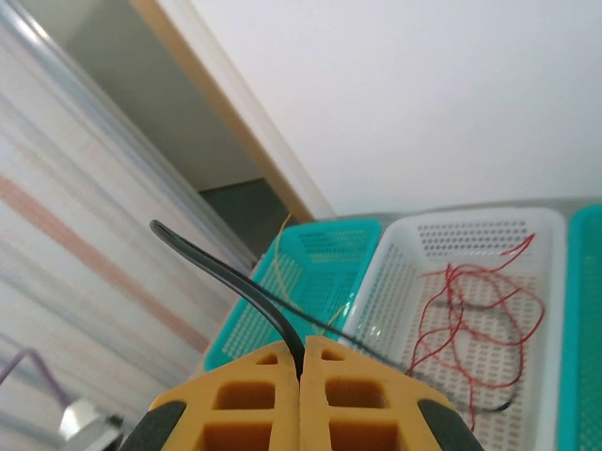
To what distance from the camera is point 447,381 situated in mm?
516

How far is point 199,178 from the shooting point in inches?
148.60

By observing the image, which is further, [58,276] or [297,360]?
[58,276]

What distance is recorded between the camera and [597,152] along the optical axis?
48.5 centimetres

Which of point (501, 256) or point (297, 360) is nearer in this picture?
point (297, 360)

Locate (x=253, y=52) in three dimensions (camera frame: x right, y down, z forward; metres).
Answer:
(-0.076, -0.289, 0.622)

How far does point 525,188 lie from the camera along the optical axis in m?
0.57

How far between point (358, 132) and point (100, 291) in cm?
61.0

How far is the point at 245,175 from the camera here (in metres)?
3.41

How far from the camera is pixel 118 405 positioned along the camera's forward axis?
0.78m

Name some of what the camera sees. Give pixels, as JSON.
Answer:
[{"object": "black cable", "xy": [226, 268]}]

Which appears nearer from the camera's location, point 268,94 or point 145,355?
point 268,94

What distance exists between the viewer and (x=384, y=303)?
60.1 centimetres

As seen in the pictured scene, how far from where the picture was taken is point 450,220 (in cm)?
59.8

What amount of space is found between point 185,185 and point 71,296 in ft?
1.12

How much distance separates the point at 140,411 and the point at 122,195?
0.47 metres

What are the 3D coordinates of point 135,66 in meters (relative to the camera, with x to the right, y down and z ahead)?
(-1.261, -1.217, 2.849)

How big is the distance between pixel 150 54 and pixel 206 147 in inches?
34.35
